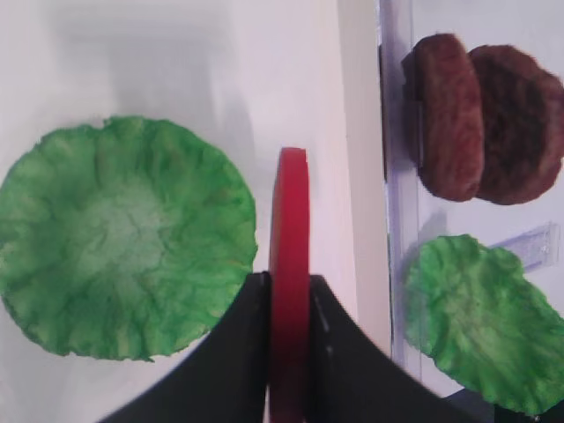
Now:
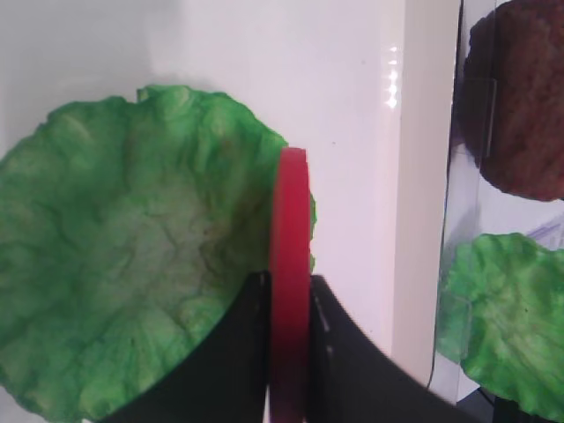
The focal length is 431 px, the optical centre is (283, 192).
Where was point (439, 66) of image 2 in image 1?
[370, 90]
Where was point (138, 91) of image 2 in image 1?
[104, 120]
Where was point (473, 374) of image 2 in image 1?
[443, 366]
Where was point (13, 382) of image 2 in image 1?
[20, 318]
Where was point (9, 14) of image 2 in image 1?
[23, 71]
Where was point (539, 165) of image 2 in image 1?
[445, 170]
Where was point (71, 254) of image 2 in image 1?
[61, 231]
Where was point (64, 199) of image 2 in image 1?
[55, 193]
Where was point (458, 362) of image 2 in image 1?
[429, 355]
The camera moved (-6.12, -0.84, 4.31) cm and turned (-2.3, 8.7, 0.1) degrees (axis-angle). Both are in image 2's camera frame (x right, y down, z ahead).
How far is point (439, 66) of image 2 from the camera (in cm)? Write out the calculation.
Match in image 1: (370, 90)
Lens distortion: small
Without the rotation = (370, 90) rotated by (2.3, -8.7, -0.1) degrees = (304, 74)
Parallax in x = 304 − 439 = -135 px
Pixels from centre = 304 − 283 = 21 px
Depth = (focal length × move right − pixels from centre × move ahead) / parallax = (431 × (-6.12) − 21 × 4.31) / (-135) = (-2637.72 − 90.51) / (-135) = -2728.23 / (-135) = 20.2 cm
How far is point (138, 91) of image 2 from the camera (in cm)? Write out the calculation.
Match in image 1: (104, 120)
Lens distortion: small
Without the rotation = (104, 120) rotated by (2.3, -8.7, -0.1) degrees = (19, 96)
Parallax in x = 19 − 138 = -119 px
Pixels from centre = 19 − 283 = -264 px
Depth = (focal length × move right − pixels from centre × move ahead) / parallax = (431 × (-6.12) − (-264) × 4.31) / (-119) = (-2637.72 − (-1137.84)) / (-119) = -1499.88 / (-119) = 12.6 cm
